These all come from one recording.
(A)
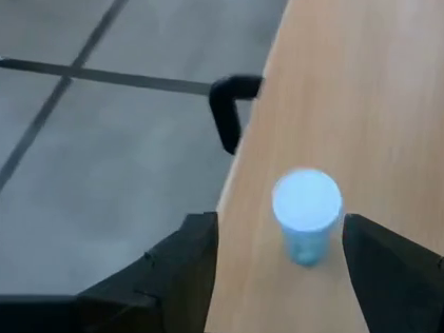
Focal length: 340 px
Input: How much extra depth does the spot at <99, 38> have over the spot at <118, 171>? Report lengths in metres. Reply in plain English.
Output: That's about 0.43 meters.
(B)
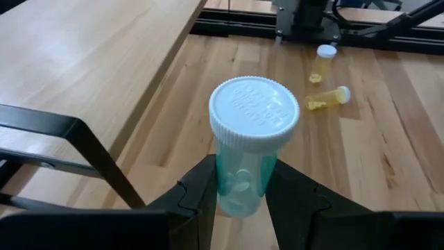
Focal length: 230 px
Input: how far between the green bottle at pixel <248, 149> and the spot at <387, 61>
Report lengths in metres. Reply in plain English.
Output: Around 0.47 meters, point to point.
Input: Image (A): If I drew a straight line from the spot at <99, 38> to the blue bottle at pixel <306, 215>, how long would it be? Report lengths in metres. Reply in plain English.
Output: 2.00 meters or so.
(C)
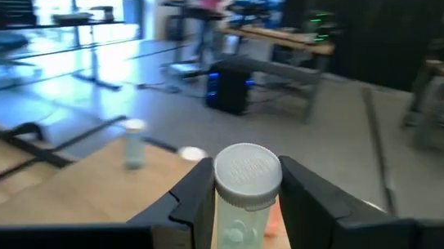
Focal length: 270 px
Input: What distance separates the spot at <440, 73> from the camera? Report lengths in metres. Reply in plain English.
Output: Its depth is about 2.71 meters.
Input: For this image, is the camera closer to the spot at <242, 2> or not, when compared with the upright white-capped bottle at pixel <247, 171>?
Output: No
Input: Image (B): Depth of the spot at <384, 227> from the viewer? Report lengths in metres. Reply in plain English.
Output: 0.04 meters.
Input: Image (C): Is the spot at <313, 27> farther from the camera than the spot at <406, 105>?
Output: No
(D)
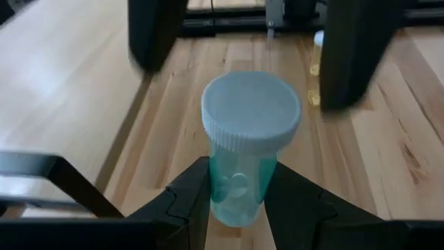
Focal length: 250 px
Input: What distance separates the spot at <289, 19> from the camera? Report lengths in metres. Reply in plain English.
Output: I'd estimate 0.45 meters.
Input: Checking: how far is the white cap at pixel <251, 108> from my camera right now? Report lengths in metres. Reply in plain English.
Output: Roughly 0.07 meters.
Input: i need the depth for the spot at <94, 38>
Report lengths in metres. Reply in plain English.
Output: Around 0.23 meters.
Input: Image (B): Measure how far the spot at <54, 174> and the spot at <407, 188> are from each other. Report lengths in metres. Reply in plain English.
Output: About 0.42 meters.
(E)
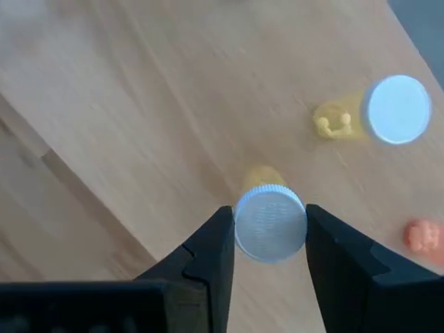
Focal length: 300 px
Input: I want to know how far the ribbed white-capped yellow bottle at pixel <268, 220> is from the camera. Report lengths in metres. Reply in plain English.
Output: Roughly 0.10 meters.
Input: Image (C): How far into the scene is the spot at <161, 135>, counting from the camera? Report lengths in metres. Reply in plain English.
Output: It's 2.37 meters away.
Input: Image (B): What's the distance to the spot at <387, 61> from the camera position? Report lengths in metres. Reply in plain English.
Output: Maybe 0.41 meters.
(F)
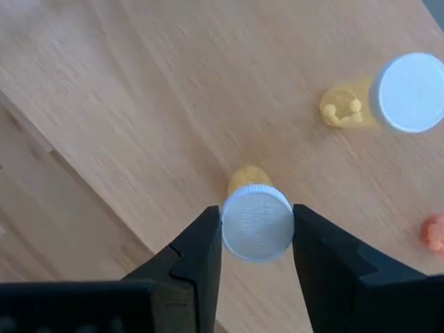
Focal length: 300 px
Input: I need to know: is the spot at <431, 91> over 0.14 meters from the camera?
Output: No
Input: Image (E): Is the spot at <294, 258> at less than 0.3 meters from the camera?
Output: Yes
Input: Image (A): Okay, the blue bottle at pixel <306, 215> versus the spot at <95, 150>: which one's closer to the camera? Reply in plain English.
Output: Going with the blue bottle at pixel <306, 215>.
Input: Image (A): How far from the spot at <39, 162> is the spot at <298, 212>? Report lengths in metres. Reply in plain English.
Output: About 1.64 meters.
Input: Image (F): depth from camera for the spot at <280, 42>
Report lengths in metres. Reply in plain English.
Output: The depth is 0.15 meters.
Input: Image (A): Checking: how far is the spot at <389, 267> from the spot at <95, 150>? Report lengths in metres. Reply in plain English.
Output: About 1.57 meters, straight-line.
